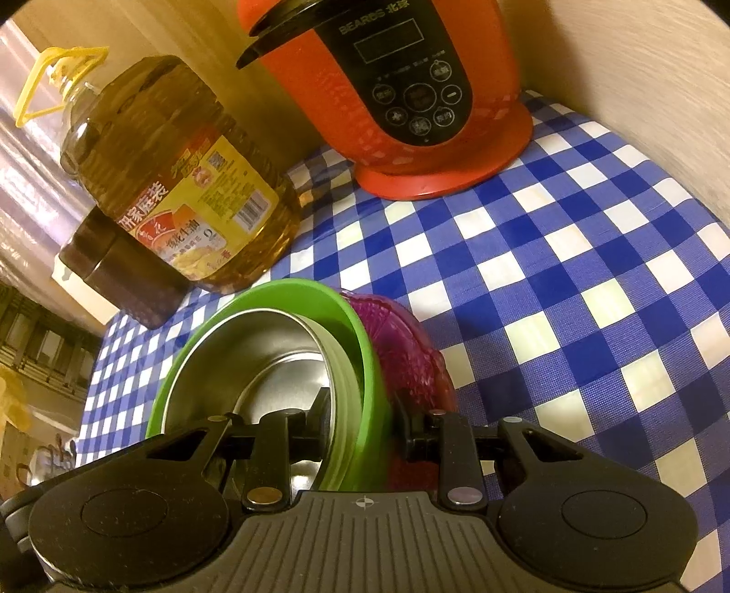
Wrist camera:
- direct distance the spot at pixel (499, 153)–the spot at pixel (231, 55) (meters): 0.343
- direct distance the spot at pixel (508, 354)–the spot at pixel (601, 277) (meters): 0.082
- direct distance the spot at pixel (105, 263)–the spot at pixel (72, 305) (meters): 1.888
